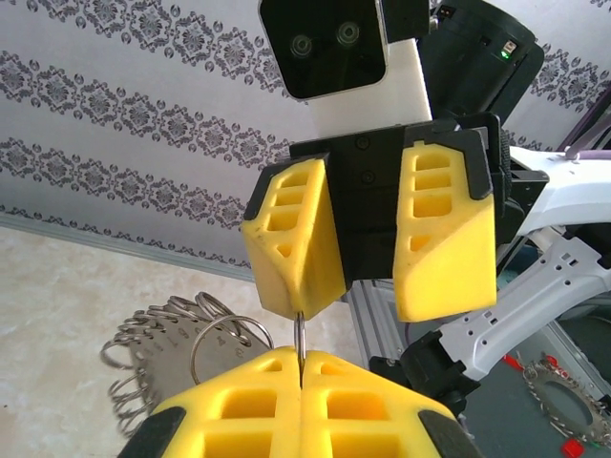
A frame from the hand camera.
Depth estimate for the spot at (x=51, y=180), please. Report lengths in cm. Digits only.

64.1

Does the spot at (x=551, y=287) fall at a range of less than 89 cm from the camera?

yes

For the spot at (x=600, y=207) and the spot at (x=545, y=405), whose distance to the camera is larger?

spot at (x=545, y=405)

